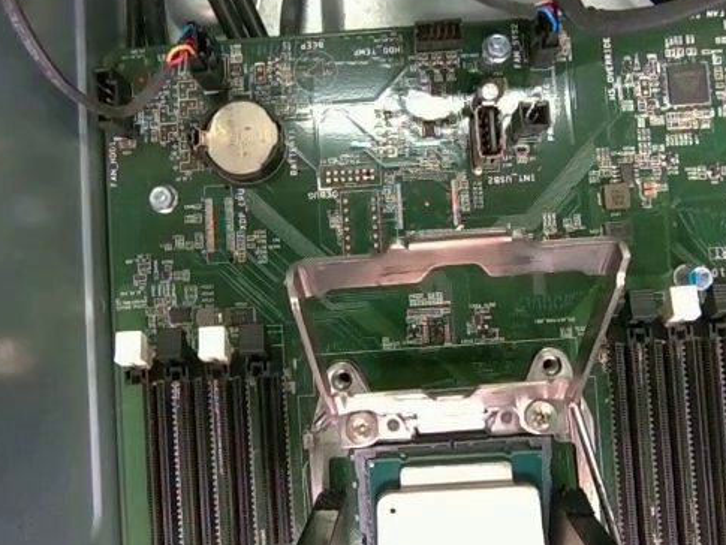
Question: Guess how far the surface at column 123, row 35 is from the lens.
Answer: 18.3 cm

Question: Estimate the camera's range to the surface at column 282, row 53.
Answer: 16.8 cm

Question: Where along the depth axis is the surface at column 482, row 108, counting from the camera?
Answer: 15.1 cm

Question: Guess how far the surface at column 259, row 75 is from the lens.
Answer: 16.8 cm

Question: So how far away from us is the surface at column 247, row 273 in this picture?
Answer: 16.4 cm

